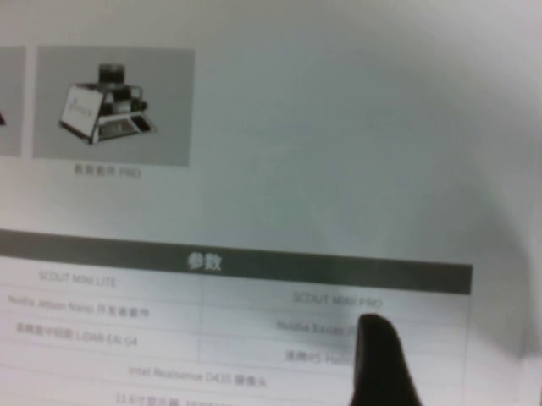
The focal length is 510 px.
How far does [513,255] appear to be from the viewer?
124 millimetres

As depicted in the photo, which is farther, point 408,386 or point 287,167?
point 287,167

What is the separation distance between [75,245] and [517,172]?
118 millimetres

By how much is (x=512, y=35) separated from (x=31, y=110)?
12.8 cm

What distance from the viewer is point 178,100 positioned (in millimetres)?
139

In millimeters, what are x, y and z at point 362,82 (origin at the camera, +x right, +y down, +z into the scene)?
(23, -33, 128)

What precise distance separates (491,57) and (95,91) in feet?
0.338

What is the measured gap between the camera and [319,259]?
0.132m

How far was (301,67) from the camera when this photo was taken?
0.432ft

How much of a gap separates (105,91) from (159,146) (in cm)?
2.2

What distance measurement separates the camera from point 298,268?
133 mm

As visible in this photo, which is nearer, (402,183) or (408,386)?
(408,386)

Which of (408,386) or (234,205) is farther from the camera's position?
(234,205)

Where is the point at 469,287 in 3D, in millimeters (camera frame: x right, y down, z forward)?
(49, 18, 126)

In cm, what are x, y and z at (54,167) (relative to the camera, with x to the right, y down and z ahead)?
(-6.1, -1.3, 14.7)

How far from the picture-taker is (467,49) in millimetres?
121

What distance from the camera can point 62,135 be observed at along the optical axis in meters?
0.146

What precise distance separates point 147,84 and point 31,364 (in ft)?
0.286

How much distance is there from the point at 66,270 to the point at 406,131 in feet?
0.330

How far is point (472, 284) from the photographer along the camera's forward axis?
12.6cm

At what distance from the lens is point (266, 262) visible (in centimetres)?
13.5
